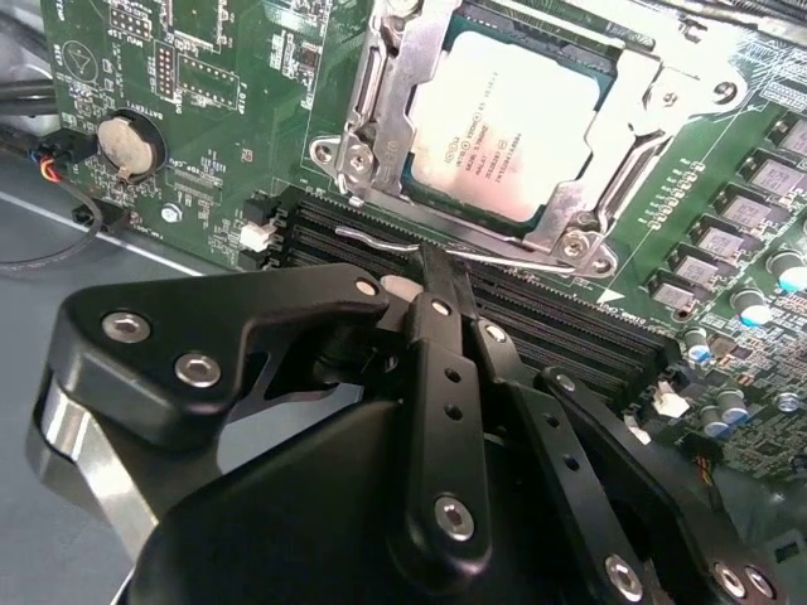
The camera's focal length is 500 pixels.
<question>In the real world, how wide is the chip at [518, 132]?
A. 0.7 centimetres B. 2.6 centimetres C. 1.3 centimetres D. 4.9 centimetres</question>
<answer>D.</answer>
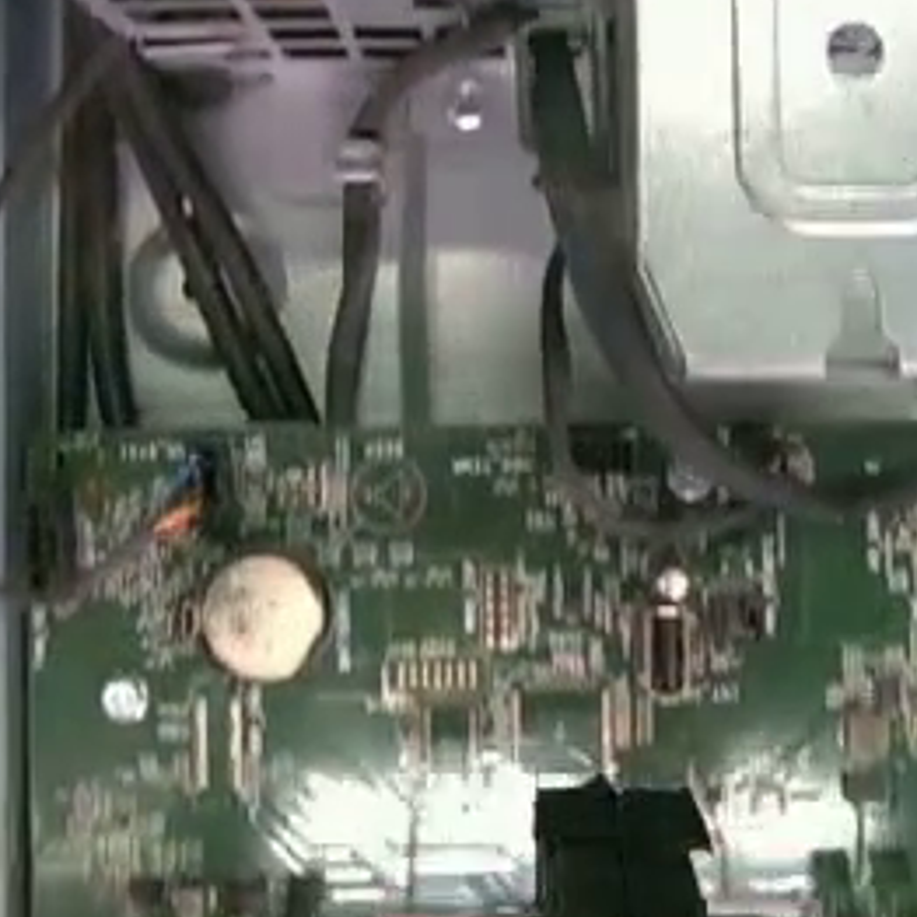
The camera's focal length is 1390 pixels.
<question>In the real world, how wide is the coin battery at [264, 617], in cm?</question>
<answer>2.2 centimetres</answer>
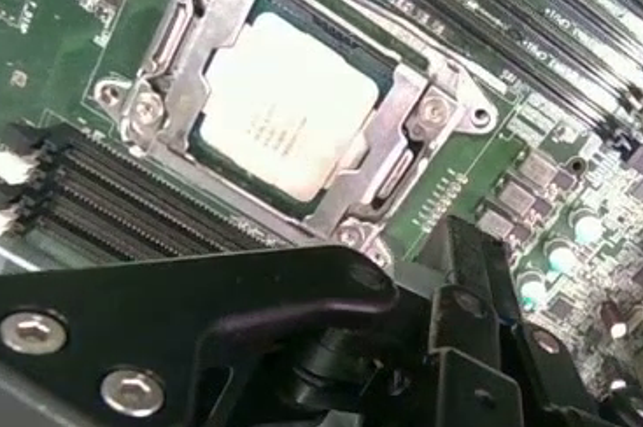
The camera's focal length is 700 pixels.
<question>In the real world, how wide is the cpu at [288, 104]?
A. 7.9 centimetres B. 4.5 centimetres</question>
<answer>B.</answer>
